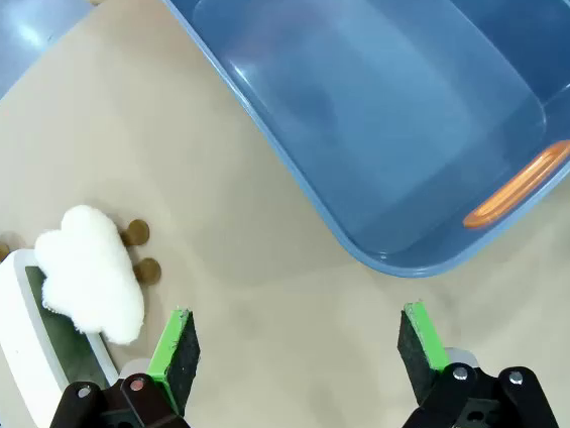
### Estimate depth: the tabletop at (280, 263). I need it in inches.
Approximately 9.6 inches

### Compute the depth of the spot at pixel (171, 52) in camera coordinates. I need it in inches.
Approximately 11.0 inches

### Tell me how far it is between the spot at pixel (33, 422) and the plush toy at (91, 275). I need it in inches.
Approximately 8.3 inches

### What depth does the camera see the spot at pixel (483, 351) at, in inches?
Approximately 8.5 inches

### Guess how far the dark blue basket at (380, 122) is from the lens. I need it in inches.
Approximately 9.5 inches

### What's farther from the viewpoint: the spot at pixel (33, 422) or the spot at pixel (529, 252)?
The spot at pixel (33, 422)

### How far from the camera would you say the plush toy at (91, 275) is, in inches?
Approximately 8.5 inches

